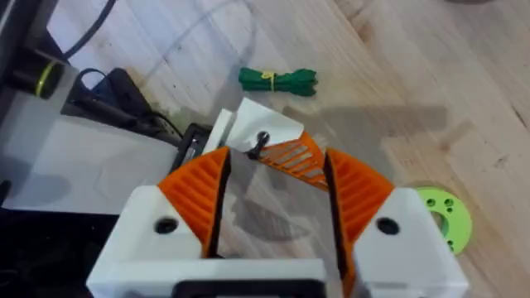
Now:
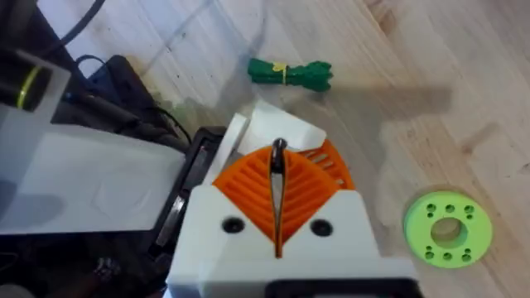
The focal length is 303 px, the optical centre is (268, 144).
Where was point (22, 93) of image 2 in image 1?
[40, 82]
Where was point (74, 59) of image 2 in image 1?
[78, 72]
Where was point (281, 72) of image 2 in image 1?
[269, 79]
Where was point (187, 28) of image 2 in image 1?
[183, 42]
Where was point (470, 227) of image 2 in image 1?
[451, 219]
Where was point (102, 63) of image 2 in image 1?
[103, 76]
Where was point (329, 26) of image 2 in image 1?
[312, 37]
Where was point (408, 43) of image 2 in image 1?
[385, 50]
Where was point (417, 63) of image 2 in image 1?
[394, 68]
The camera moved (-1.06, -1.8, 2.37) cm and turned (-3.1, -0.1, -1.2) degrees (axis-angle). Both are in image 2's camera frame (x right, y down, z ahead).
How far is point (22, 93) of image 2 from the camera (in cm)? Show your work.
Same point in image 1: (40, 82)
Lens distortion: small
Without the rotation = (40, 82) rotated by (3.1, 0.1, 1.2) degrees = (39, 60)
Parallax in y = 60 − 93 = -33 px
Pixels from centre = 60 − 144 = -84 px
Depth = (focal length × move down − pixels from centre × move ahead) ÷ parallax = (303 × (-1.8) − (-84) × 2.37) ÷ (-33) = (-545.4 − (-199.08)) ÷ (-33) = -346.32 ÷ (-33) = 10.5 cm
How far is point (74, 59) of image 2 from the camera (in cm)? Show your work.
Same point in image 1: (78, 72)
Lens distortion: small
Without the rotation = (78, 72) rotated by (3.1, 0.1, 1.2) degrees = (78, 50)
Parallax in y = 50 − 59 = -9 px, too small to triangulate
Estimated depth ≈ 44.0 cm
